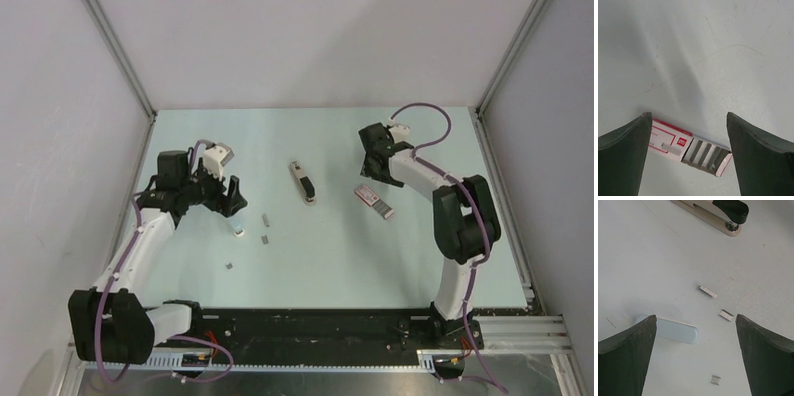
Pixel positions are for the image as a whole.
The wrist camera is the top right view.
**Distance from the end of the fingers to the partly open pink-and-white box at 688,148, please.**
3.2 inches

